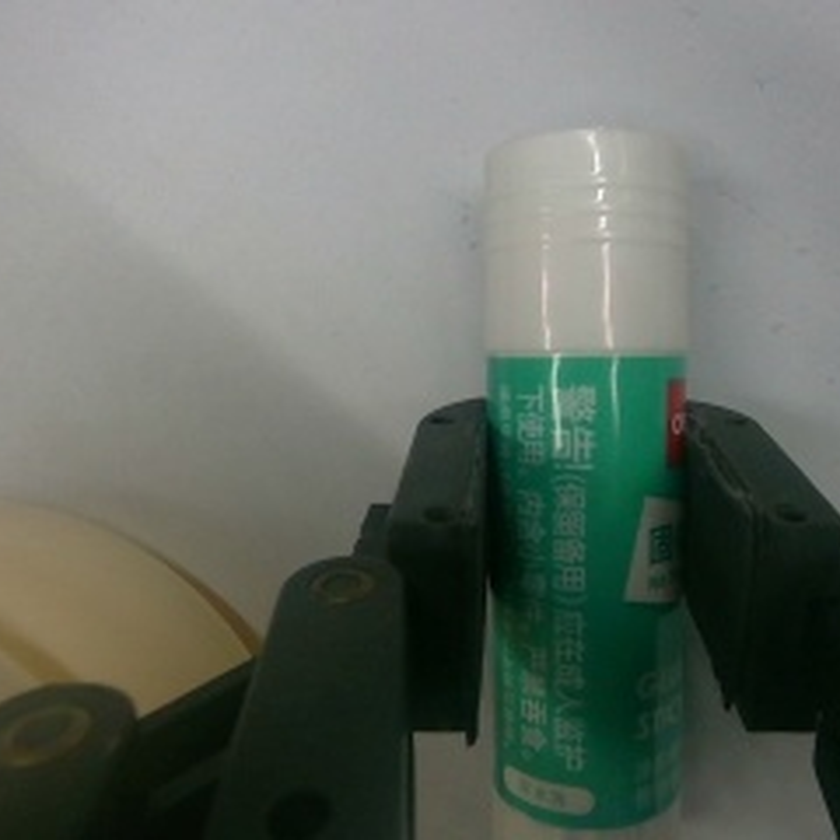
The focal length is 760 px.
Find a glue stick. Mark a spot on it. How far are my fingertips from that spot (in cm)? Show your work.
Where the fingertips would meet: pixel (577, 463), depth ≈ 11.2 cm
Glue stick: pixel (586, 222), depth ≈ 7.0 cm
Ahead = object depth - fingertip depth = 7.0 - 11.2 = -4.2 cm
Right of the fingertips ≈ -0.2 cm
Down from the fingertips ≈ -2.5 cm
Distance = sqrt(ahead^2 + right^2 + down^2) = sqrt((-4.2)^2 + (-0.2)^2 + (-2.5)^2) = 4.9 cm
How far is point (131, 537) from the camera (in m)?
0.12
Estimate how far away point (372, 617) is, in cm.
6.1
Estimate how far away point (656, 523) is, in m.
0.07
